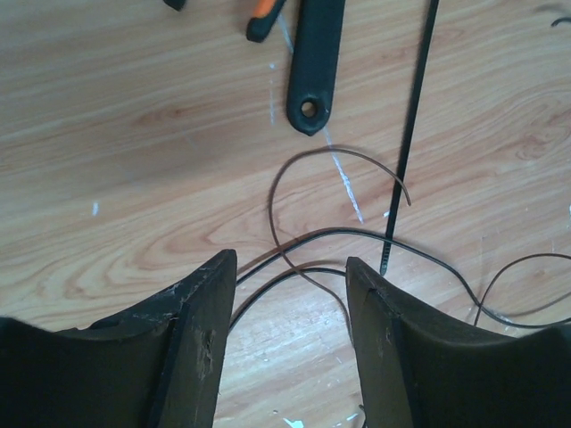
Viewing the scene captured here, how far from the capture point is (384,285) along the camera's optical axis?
10.5 centimetres

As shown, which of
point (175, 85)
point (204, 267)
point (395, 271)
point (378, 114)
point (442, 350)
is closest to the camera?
point (442, 350)

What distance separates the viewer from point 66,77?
6.20 inches

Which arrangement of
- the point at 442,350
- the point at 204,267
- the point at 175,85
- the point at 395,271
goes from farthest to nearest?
the point at 395,271 → the point at 175,85 → the point at 204,267 → the point at 442,350

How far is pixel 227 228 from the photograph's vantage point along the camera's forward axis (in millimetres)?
194

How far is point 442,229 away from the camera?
9.09 inches

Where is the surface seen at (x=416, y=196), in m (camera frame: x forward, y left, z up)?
(0.220, -0.079, 0.013)

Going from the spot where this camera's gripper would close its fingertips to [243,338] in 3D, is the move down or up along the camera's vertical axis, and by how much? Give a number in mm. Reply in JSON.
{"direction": "down", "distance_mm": 56}

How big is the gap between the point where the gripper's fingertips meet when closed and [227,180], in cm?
6.3

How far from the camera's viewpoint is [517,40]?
211mm

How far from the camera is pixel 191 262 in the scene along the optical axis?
0.635 ft

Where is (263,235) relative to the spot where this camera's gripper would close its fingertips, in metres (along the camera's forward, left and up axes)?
(0.051, 0.015, 0.008)

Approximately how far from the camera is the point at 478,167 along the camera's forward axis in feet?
0.74

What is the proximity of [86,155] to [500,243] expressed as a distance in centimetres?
26.5

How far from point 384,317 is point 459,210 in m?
0.17

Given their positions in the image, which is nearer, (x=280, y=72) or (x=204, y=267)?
(x=204, y=267)

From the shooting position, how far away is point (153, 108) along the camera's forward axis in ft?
0.56

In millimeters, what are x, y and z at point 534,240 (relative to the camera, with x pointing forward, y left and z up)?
(254, -180, -17)

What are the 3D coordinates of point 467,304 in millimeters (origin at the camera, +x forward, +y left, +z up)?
(252, -129, -64)

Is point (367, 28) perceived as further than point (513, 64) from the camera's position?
No

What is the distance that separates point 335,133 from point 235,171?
60mm

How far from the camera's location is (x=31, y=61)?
0.15 m

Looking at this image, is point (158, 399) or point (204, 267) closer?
point (158, 399)

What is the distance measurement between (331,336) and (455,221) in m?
0.11

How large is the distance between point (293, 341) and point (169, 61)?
17.5 cm

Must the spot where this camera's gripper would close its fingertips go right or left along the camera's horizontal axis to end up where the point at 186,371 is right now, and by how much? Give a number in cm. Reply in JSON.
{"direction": "left", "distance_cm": 2.4}

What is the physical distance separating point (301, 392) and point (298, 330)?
1.90 inches
